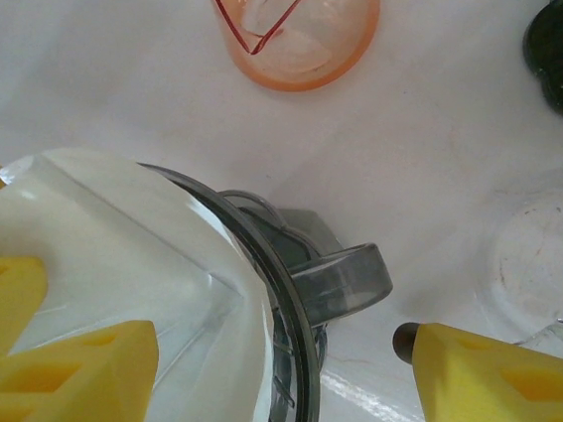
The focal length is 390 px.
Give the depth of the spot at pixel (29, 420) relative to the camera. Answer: 55 millimeters
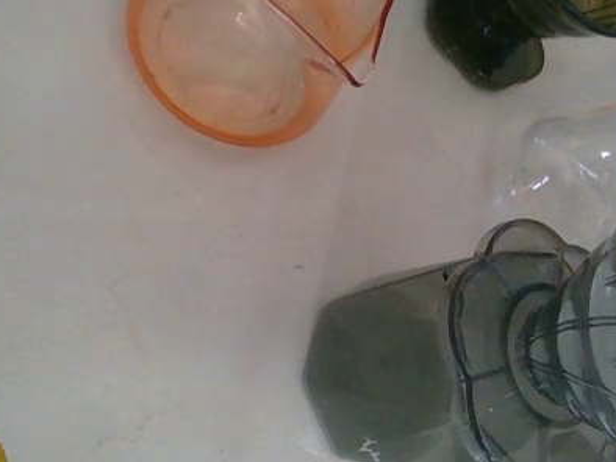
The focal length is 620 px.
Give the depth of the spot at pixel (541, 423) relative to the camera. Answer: 200 millimeters
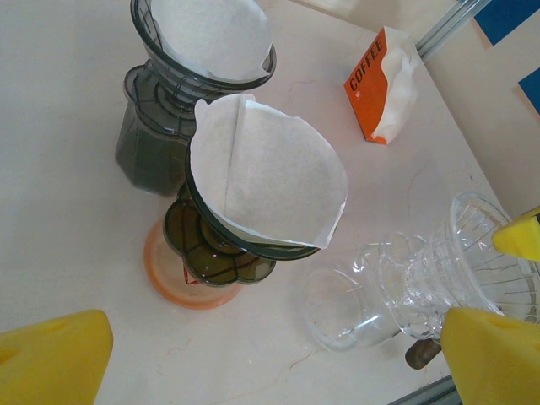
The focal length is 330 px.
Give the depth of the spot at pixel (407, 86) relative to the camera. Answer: 528 millimeters
